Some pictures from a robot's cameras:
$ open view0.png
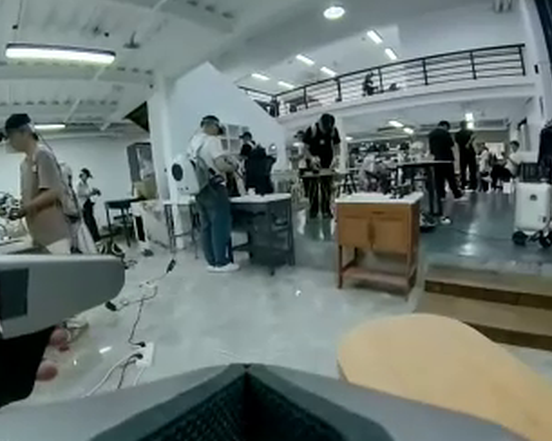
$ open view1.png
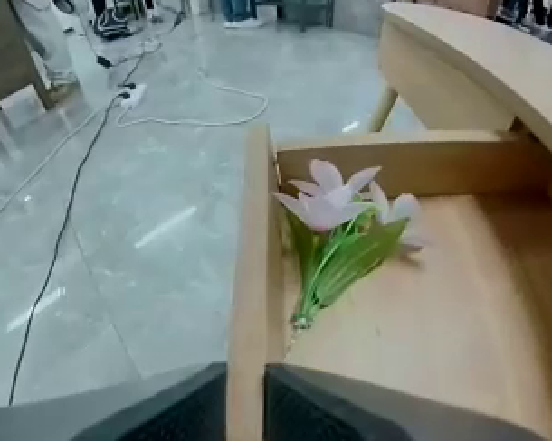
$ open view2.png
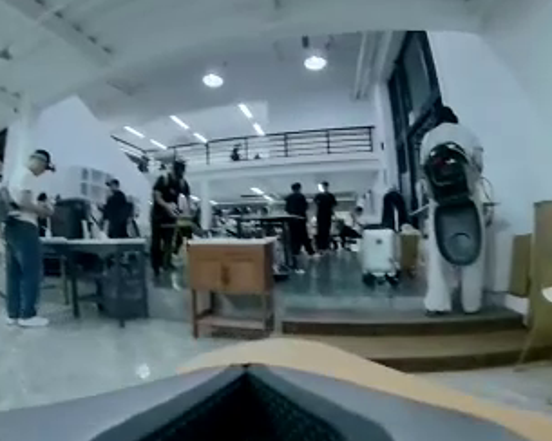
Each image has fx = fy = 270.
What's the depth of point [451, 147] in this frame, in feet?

5.5 ft

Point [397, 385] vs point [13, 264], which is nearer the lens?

point [397, 385]

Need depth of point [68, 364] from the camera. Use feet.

4.1 ft

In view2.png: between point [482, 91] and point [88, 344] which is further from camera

point [482, 91]

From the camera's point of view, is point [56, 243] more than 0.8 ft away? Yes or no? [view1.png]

yes

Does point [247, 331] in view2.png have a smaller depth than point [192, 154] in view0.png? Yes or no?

yes

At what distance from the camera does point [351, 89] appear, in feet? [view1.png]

3.8 ft

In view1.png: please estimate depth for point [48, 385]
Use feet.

1.3 ft

